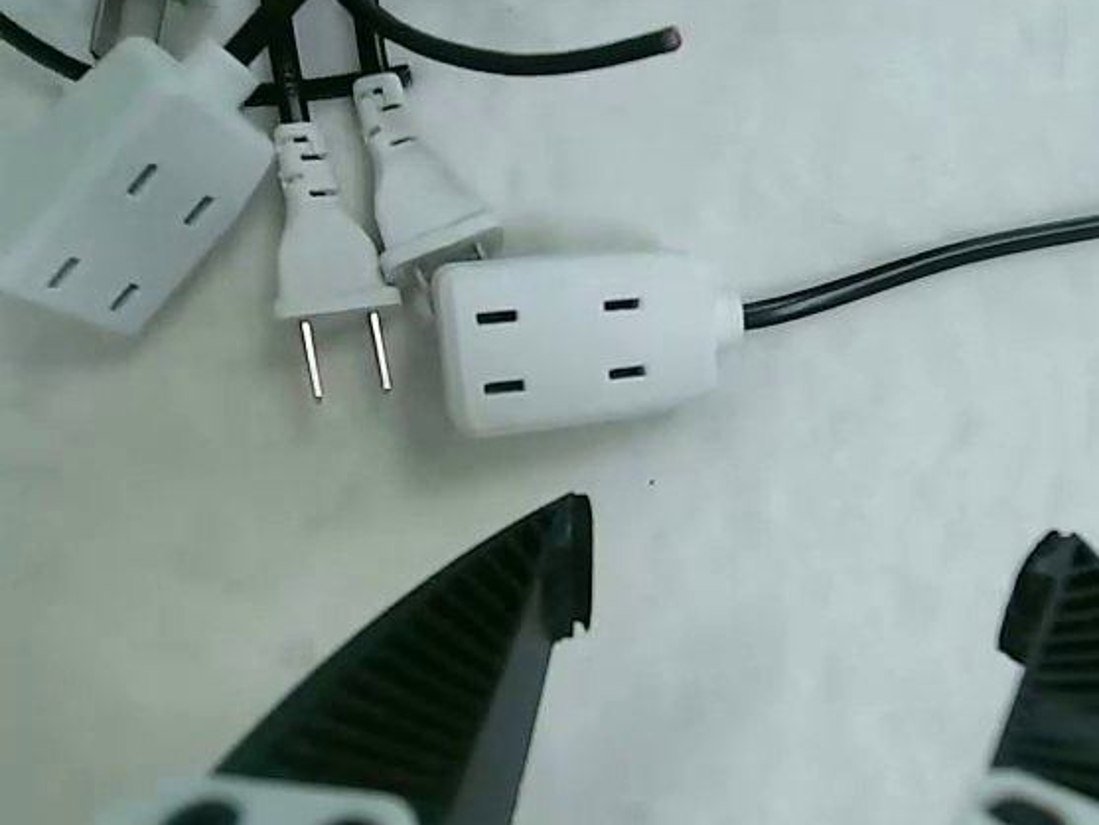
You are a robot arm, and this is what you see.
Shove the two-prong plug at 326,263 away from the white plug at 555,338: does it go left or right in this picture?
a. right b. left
b.
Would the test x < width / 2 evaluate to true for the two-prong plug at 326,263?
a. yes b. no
a.
